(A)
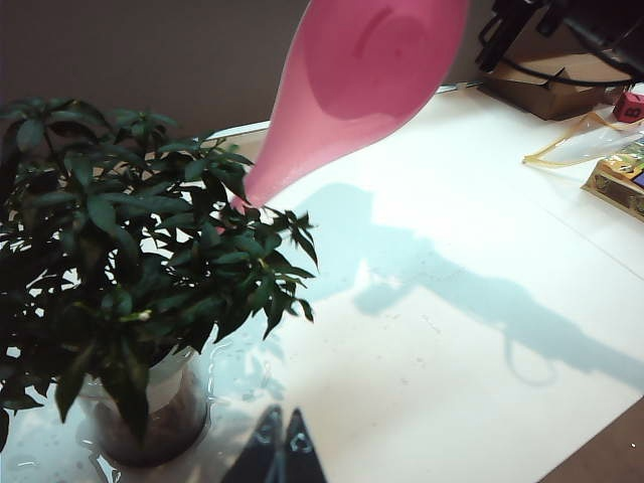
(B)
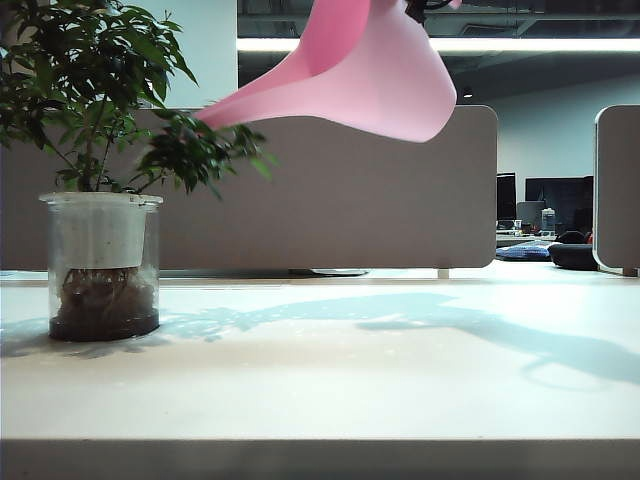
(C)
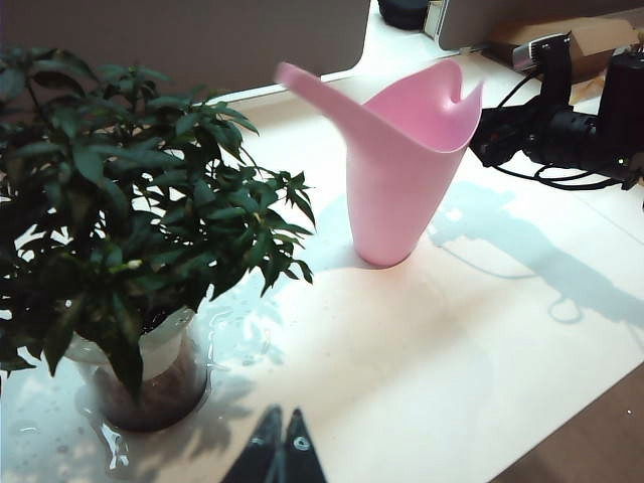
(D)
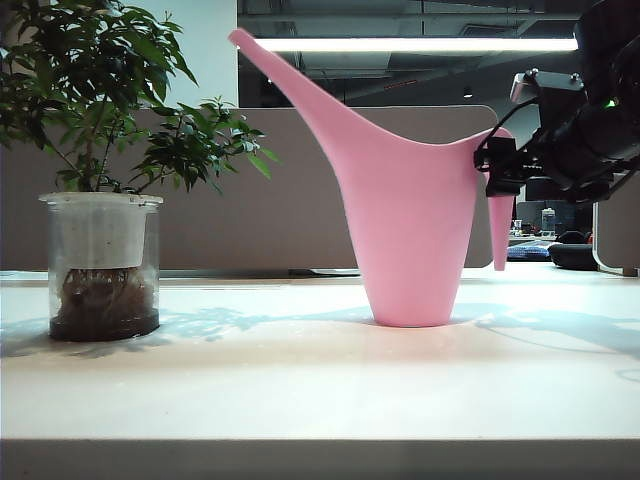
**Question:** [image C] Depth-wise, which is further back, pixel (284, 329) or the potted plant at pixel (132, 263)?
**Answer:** pixel (284, 329)

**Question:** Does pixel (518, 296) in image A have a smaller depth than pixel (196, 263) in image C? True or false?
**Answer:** false

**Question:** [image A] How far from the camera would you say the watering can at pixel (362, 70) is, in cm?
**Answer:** around 36.9 cm

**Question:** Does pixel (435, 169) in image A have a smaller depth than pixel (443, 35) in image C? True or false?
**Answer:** true

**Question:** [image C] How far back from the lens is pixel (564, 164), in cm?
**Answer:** around 48.4 cm

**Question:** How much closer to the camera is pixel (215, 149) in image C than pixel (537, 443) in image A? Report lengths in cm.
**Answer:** 20.3 cm

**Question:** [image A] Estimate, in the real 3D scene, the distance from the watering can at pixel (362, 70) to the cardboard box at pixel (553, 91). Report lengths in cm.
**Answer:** around 77.3 cm

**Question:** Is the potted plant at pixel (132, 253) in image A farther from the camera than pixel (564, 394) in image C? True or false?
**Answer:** false

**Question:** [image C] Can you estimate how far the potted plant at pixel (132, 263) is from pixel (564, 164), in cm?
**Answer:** around 45.8 cm

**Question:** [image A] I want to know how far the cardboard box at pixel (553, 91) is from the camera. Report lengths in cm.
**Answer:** around 97.3 cm

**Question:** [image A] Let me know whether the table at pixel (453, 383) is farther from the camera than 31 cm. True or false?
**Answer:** true

